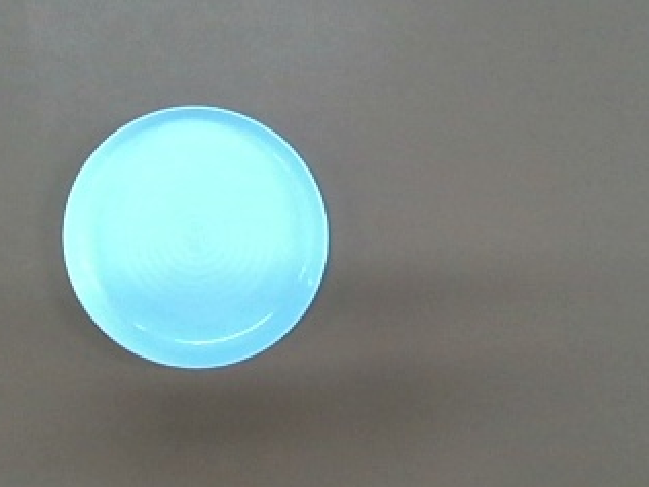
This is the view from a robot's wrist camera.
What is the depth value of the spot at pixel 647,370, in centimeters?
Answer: 62.4cm.
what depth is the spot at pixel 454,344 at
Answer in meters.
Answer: 0.602m.
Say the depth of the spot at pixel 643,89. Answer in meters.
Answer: 0.591m.
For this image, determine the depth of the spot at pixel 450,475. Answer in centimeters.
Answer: 61.8cm.
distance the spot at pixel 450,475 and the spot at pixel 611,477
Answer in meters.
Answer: 0.126m.
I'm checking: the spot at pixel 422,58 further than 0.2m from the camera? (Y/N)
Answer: Y.
